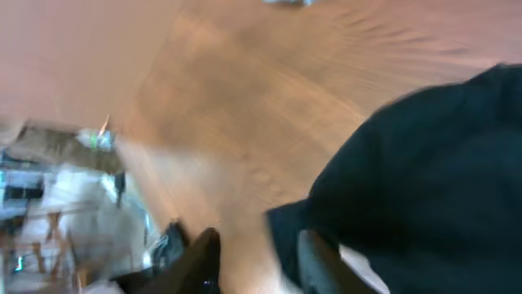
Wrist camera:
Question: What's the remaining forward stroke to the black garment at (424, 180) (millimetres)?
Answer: 185

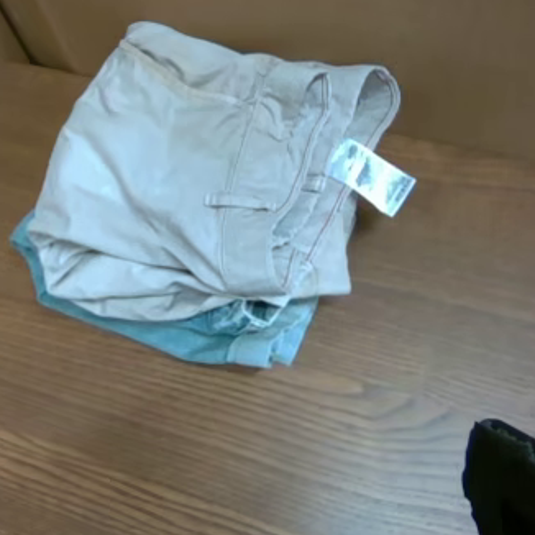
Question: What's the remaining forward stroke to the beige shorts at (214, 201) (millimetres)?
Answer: 321

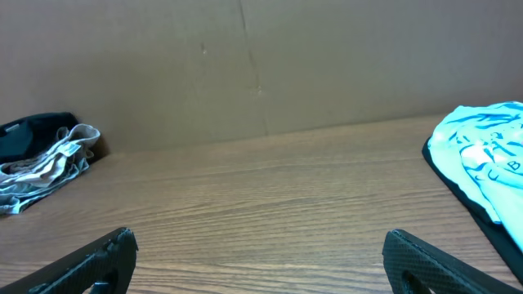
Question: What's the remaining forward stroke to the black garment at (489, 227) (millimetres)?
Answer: 151

